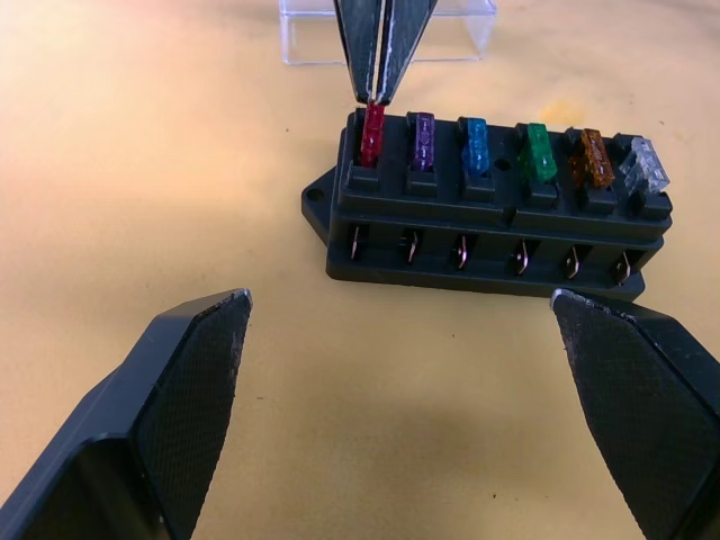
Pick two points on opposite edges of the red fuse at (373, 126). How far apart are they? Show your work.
Actual size ≈ 1.8 cm
Opposite edges: (368, 167), (377, 104)
Size in pixels = √((377 - 368)² + (167 - 104)²) = 64 px
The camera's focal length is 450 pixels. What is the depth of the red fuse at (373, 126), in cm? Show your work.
Depth = focal length · actual size / size in pixels = 450 · 1.8 / 64 = 12.7 cm
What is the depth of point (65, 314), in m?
0.130
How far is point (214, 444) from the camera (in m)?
0.080
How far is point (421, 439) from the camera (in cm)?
11.6
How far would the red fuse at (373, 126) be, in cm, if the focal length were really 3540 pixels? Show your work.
Depth = focal length · actual size / size in pixels = 3540 · 1.8 / 64 = 99.6 cm
